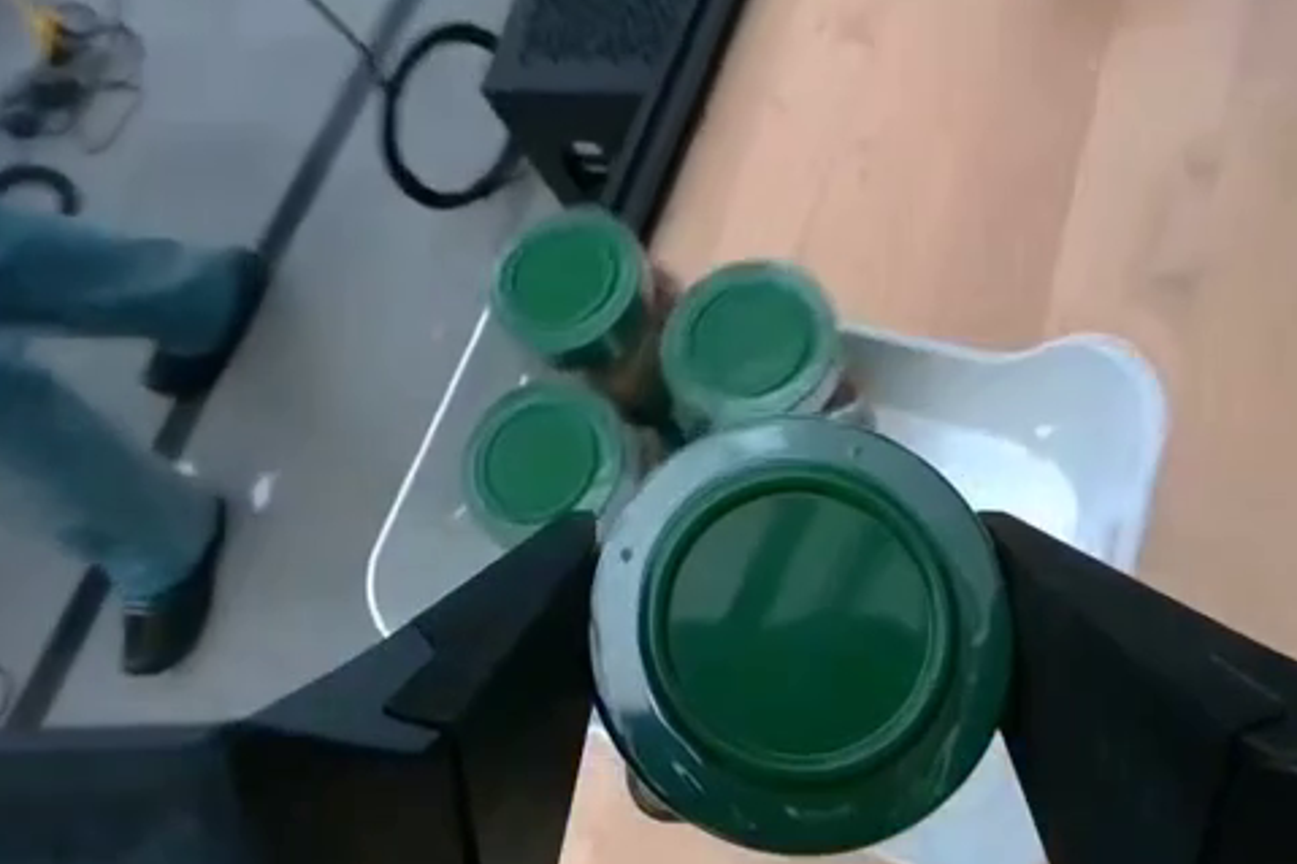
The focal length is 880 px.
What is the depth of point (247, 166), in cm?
167.2
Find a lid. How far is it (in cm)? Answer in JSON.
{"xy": [567, 291], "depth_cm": 23.2}
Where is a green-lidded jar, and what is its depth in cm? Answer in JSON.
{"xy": [553, 459], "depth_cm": 21.6}
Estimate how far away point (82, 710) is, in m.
1.341
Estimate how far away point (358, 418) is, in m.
1.401
